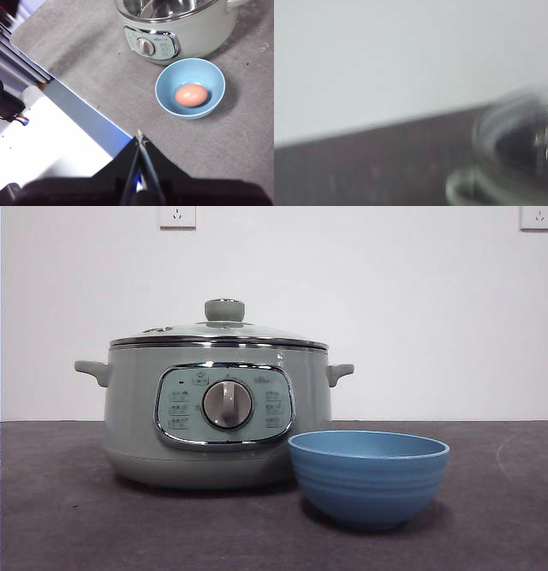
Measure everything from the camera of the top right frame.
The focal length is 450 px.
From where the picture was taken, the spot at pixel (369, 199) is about 22.5 inches away.
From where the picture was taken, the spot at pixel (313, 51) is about 31.0 inches away.
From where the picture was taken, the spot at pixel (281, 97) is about 31.0 inches away.
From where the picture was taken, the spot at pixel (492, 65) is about 34.7 inches away.
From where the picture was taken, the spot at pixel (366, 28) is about 31.6 inches away.
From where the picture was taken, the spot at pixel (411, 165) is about 25.7 inches away.
